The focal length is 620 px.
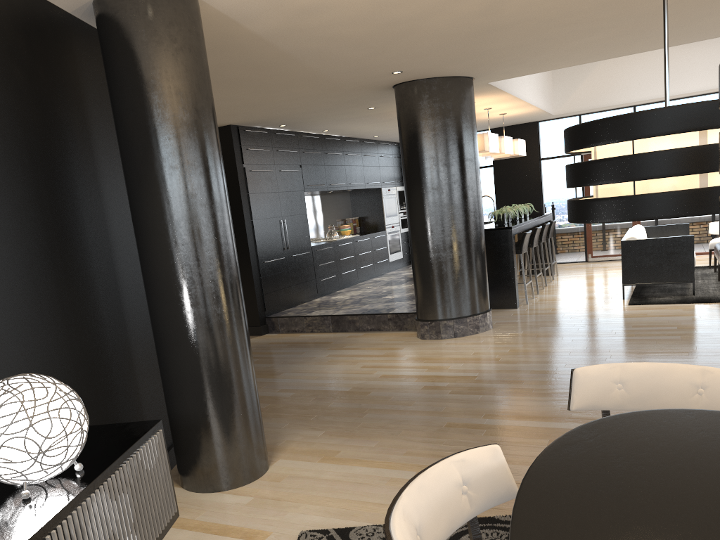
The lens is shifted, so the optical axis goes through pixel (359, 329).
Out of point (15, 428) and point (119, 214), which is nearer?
point (15, 428)

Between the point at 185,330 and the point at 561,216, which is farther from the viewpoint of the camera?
the point at 561,216

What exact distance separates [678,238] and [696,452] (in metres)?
6.64

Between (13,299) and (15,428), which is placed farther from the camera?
(13,299)

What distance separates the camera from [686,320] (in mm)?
6408

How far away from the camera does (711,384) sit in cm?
227

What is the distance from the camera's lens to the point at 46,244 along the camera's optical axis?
292cm

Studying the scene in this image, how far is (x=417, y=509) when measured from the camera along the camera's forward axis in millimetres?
1563

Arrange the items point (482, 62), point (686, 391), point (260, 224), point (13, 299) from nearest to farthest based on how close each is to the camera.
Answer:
point (686, 391) → point (13, 299) → point (482, 62) → point (260, 224)

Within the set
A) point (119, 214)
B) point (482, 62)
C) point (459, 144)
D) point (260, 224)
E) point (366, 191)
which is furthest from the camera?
point (366, 191)

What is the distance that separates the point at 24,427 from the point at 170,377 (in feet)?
5.54

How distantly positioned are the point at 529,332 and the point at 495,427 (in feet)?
9.28

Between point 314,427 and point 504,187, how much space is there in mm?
9060

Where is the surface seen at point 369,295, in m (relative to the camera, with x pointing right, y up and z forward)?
(0.14, 0.51, 9.31)

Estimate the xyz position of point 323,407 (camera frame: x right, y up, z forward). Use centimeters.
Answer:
(-30, -62, 497)

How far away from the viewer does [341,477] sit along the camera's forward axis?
363 cm

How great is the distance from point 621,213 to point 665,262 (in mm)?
6805

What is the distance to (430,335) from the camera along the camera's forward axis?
6.89 meters

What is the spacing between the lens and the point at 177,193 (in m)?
3.31

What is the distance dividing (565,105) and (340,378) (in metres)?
7.83

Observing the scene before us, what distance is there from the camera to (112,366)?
3.44 metres

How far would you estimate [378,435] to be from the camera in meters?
4.23

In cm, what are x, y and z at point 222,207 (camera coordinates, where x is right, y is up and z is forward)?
(-77, 69, 349)
